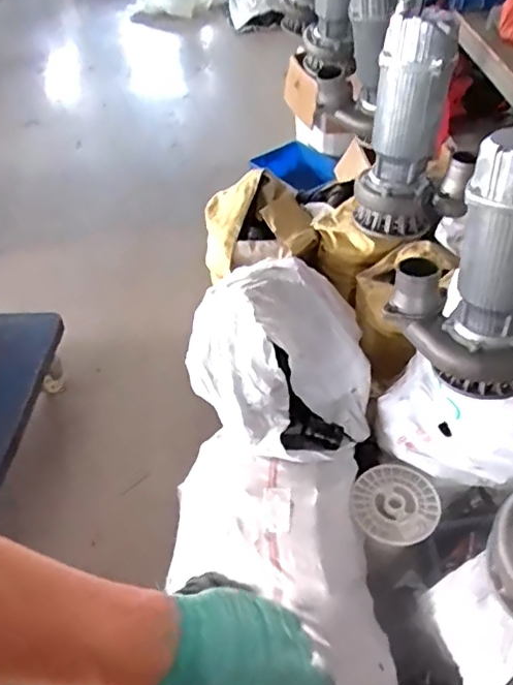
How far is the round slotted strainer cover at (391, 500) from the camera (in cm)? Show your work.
Endpoints: (351, 505), (441, 505)
Real span ≈ 21.2 cm
Span in pixels = 441 - 351 = 90 px
Focal length ≈ 580 px
Depth = focal length × real span / span in pixels = 580 × 21.2 / 90 = 136.6 cm
